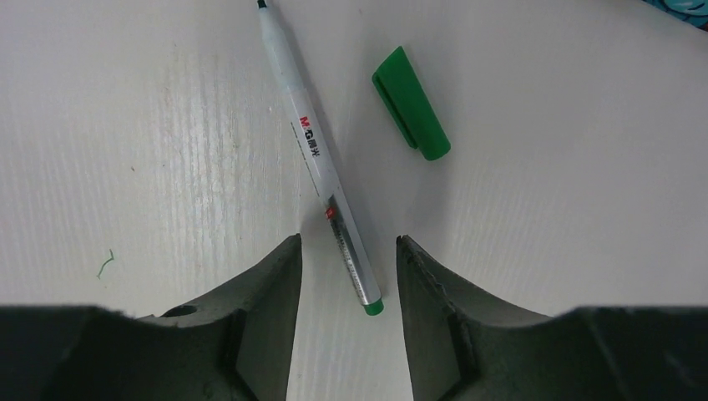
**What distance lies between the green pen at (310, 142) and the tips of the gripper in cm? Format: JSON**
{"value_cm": 4.4}

